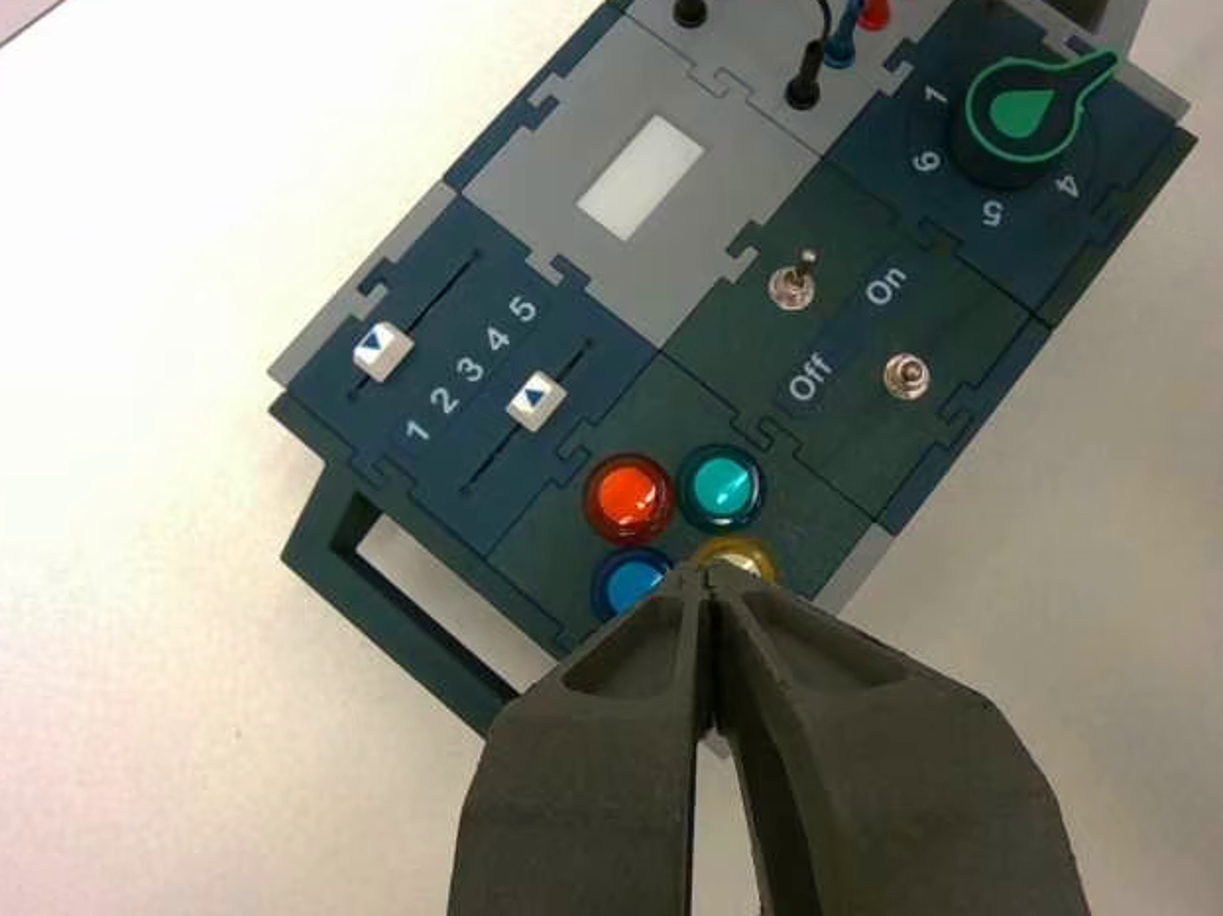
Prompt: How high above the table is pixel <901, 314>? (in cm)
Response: 8.6 centimeters.

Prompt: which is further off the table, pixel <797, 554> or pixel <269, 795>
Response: Pixel <797, 554>.

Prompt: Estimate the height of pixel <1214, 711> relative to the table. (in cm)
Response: 0.0 centimeters.

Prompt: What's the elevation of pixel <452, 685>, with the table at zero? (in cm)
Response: 8.7 centimeters.

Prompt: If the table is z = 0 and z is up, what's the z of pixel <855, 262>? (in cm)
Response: 8.6 centimeters.

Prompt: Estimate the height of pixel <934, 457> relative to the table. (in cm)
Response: 8.6 centimeters.

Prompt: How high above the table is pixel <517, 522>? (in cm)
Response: 8.6 centimeters.

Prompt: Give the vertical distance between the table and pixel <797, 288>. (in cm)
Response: 8.7 centimeters.

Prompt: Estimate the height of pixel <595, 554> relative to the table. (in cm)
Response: 8.7 centimeters.

